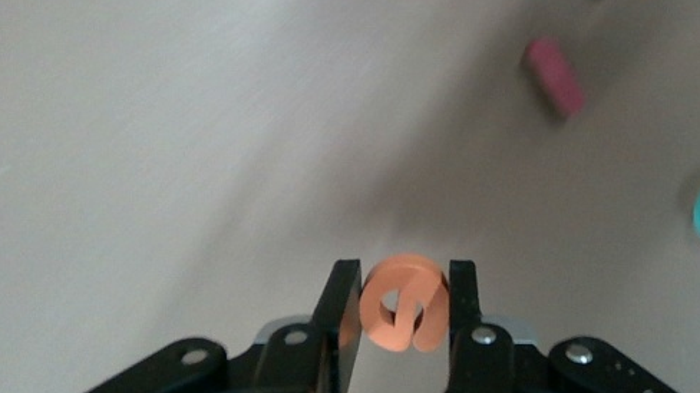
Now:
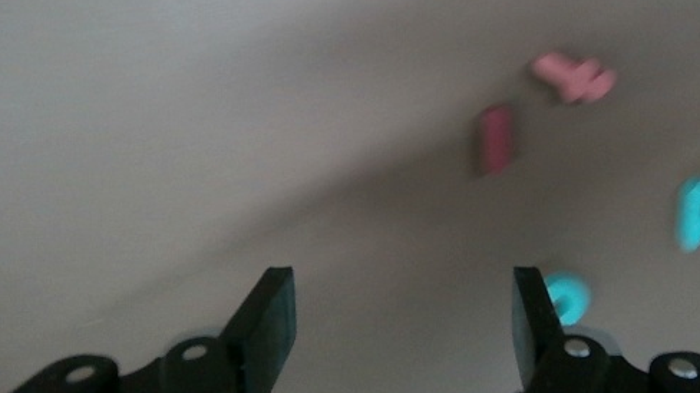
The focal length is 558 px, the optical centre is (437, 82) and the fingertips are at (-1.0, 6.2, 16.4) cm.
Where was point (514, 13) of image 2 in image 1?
out of view
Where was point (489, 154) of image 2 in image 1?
[558, 92]
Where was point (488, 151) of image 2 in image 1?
[556, 90]
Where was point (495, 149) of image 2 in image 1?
[562, 83]
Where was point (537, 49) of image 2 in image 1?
out of view
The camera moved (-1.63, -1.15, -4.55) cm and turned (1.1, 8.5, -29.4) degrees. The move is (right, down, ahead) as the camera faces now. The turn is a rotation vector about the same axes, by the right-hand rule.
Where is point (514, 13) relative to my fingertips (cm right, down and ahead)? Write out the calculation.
Match in image 1: out of view, so can't triangulate
Estimated depth ≈ 23.4 cm
Right of the camera = (x - centre x) · depth / focal length = (514 - 437) · 23.4 / 558 = 3.2 cm
Down from the camera = (y - centre y) · depth / focal length = (13 - 82) · 23.4 / 558 = -2.9 cm
From the fingertips = (right, down, depth) - fingertips = (3.2, -2.9, 23.4) - (-1.0, 6.2, 16.4) = (4.2, -9.1, 7.0) cm
If I closed now, would that point be between the fingertips? no
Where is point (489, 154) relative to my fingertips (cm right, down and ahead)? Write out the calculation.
Match in image 1: (558, 92)
Lens distortion: small
Without the rotation = (558, 92) rotated by (-1.1, -8.5, 29.4) degrees = (454, 139)
Disparity in x = 454 - 489 = -35 px
Pixels from centre = 454 - 437 = 17 px
Depth = (focal length · move right - pixels from centre · move ahead) / disparity = (558 · (-1.63) - 17 · (-4.55)) / (-35) = (-909.54 - (-77.35)) / (-35) = -832.19 / (-35) = 23.8 cm
Right of the camera = (x - centre x) · depth / focal length = (489 - 437) · 23.8 / 558 = 2.2 cm
Down from the camera = (y - centre y) · depth / focal length = (154 - 82) · 23.8 / 558 = 3.1 cm
From the fingertips = (right, down, depth) - fingertips = (2.2, 3.1, 23.8) - (-1.0, 6.2, 16.4) = (3.2, -3.1, 7.4) cm
If I closed now, would that point be between the fingertips? no
